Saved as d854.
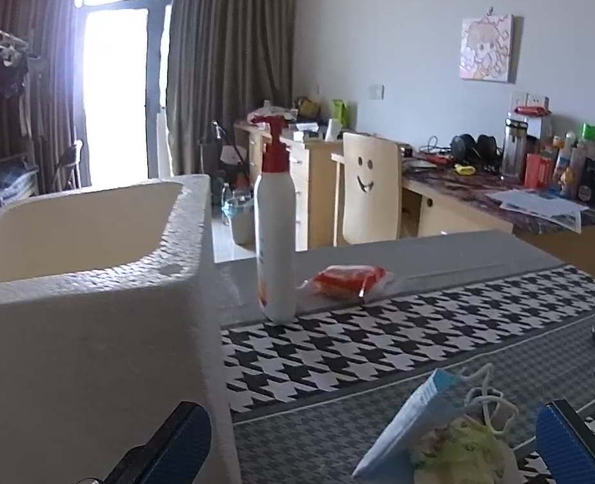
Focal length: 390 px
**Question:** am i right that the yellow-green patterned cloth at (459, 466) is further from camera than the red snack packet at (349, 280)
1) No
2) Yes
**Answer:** 1)

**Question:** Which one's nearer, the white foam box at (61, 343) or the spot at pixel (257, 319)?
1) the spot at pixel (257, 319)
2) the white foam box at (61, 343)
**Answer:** 2)

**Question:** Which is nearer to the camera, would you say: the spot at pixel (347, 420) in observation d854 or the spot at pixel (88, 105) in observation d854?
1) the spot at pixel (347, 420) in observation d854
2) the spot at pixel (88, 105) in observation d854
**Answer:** 1)

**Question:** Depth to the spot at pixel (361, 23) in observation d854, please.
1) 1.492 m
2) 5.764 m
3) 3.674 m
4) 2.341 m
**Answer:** 4)

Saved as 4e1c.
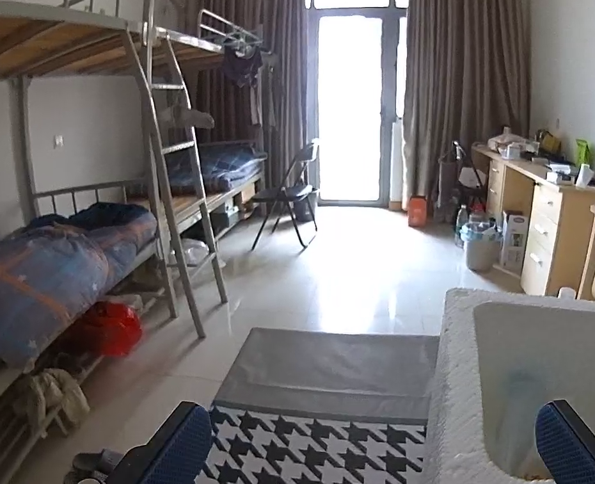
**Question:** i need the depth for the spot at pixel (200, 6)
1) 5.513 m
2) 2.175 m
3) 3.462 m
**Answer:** 3)

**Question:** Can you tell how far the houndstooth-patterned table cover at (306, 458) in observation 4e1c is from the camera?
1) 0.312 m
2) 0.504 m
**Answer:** 1)

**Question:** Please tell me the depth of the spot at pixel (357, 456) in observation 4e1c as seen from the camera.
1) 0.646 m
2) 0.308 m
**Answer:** 2)

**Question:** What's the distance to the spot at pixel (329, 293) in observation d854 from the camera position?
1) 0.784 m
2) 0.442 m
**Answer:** 2)

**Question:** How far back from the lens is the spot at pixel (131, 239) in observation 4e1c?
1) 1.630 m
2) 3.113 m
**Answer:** 1)

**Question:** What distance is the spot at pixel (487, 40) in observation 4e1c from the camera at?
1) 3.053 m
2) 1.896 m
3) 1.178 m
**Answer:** 1)

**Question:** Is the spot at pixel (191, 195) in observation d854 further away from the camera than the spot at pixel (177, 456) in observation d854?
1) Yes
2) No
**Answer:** 1)

